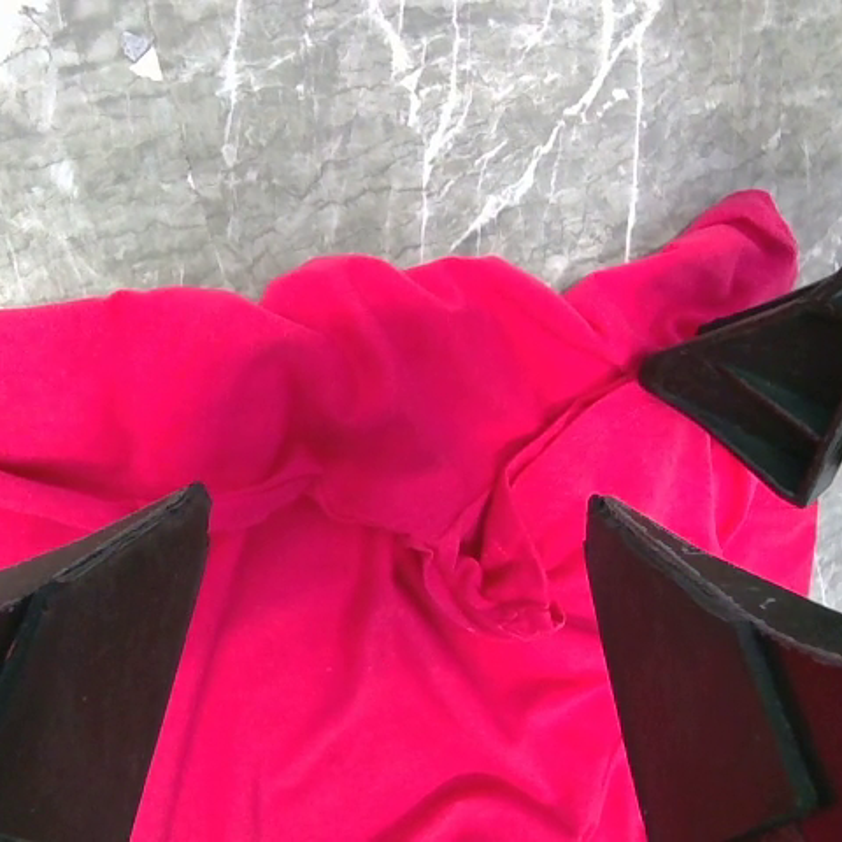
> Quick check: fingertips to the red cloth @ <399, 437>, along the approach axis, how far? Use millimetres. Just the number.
70
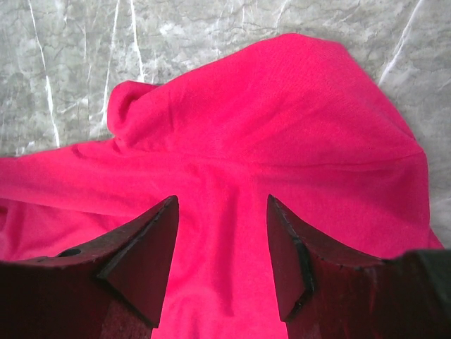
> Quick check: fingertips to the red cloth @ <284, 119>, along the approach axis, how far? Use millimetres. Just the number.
61
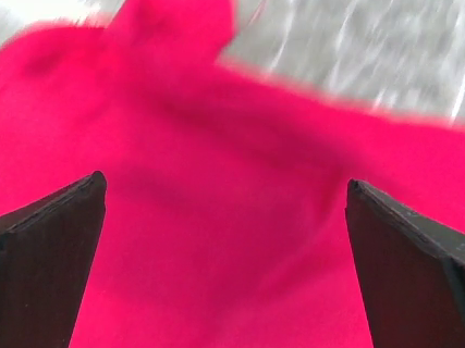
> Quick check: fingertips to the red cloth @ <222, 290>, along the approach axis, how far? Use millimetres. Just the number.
6
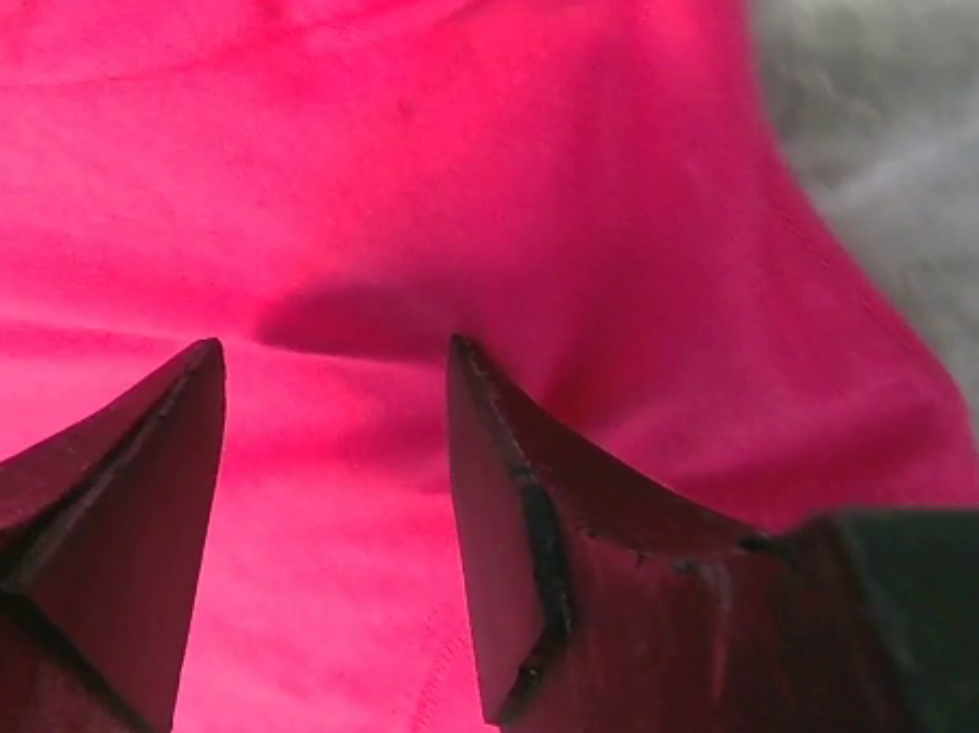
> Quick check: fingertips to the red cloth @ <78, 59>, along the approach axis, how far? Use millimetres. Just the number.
40
